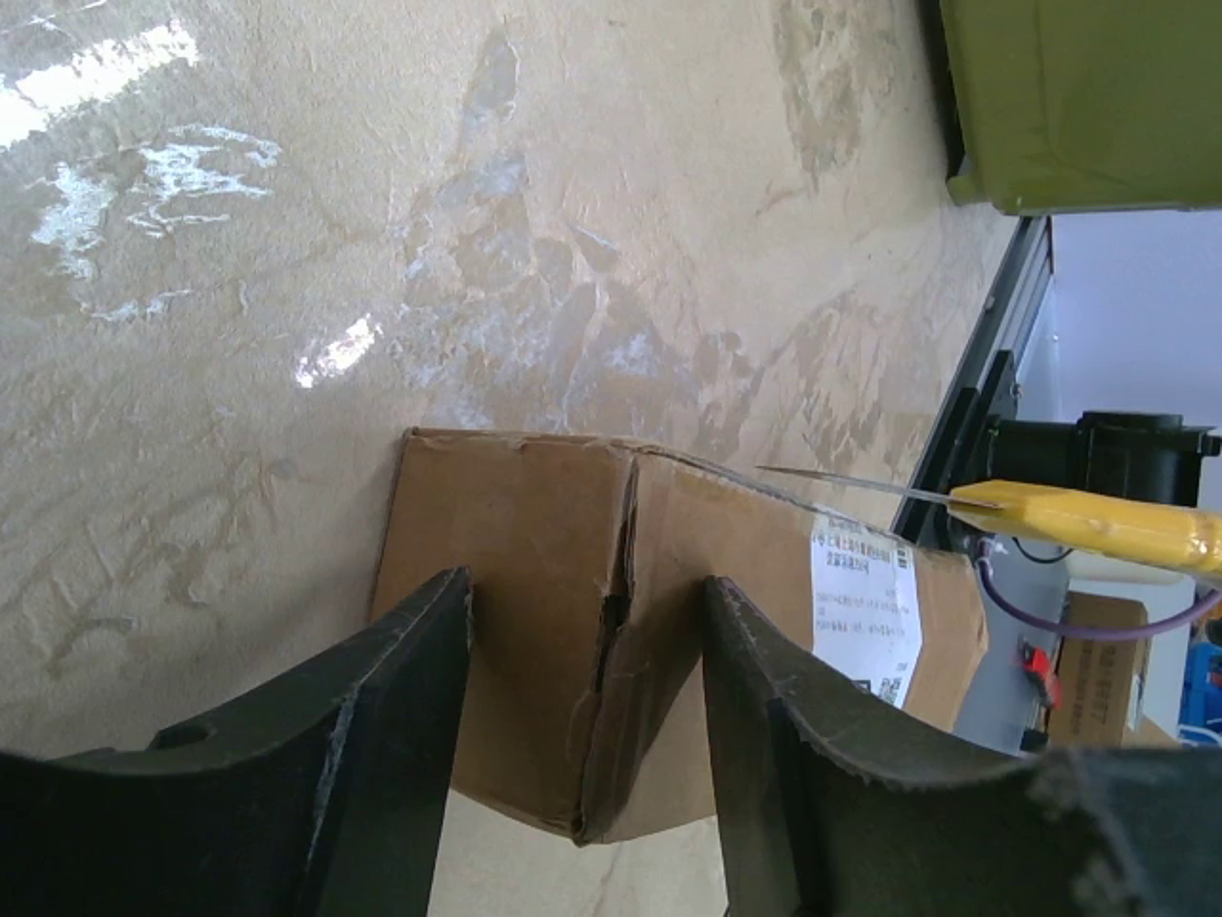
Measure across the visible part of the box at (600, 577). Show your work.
Physical size ≈ 6.9 cm
Edge pixels: (551, 829), (628, 442)
Size in the image = √((628 - 551)² + (829 - 442)²) = 395 px
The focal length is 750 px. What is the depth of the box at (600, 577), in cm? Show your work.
Depth = focal length × physical size / size in the image = 750 × 6.9 / 395 = 13.1 cm
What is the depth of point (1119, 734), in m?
1.073
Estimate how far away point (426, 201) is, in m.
0.173
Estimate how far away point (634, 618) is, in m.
0.133
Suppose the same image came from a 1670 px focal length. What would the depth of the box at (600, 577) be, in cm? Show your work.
Depth = focal length × physical size / size in the image = 1670 × 6.9 / 395 = 29.2 cm
